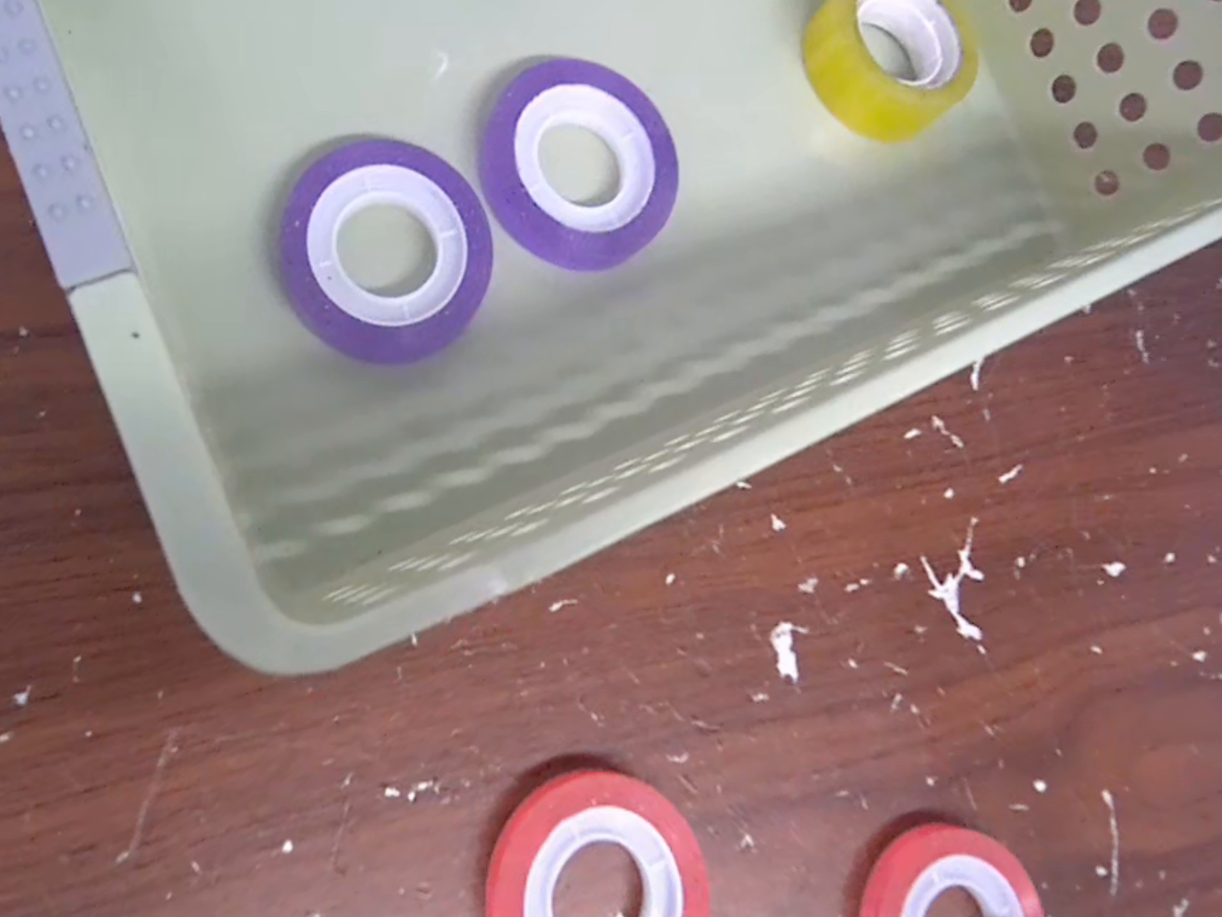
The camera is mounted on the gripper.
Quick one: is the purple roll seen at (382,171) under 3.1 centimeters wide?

nope

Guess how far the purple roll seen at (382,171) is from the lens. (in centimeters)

That's 24.7 centimeters.

